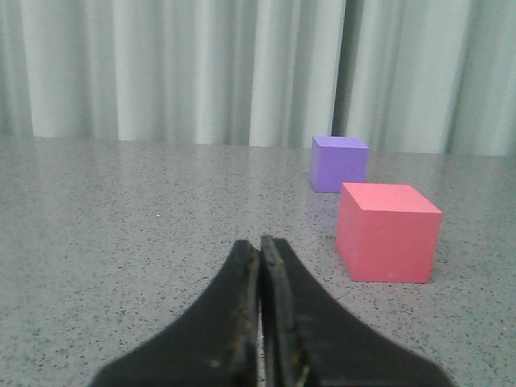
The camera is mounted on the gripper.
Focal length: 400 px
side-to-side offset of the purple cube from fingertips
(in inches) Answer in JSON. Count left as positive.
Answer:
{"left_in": -4.1}
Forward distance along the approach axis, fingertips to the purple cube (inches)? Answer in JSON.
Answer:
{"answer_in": 14.1}
